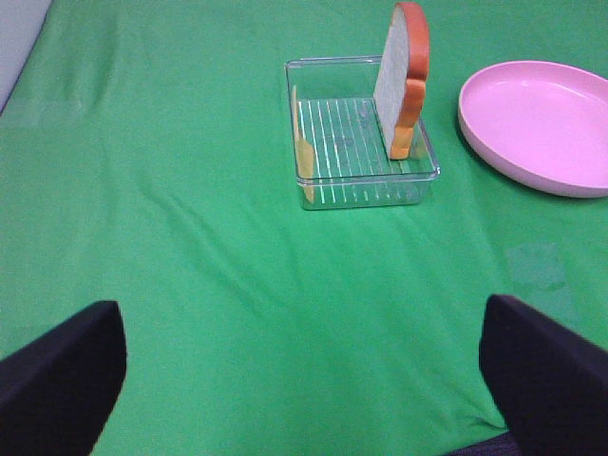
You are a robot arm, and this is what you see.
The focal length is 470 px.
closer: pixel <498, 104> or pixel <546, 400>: pixel <546, 400>
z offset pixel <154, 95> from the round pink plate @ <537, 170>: 0.076 m
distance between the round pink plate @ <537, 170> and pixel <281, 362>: 0.330 m
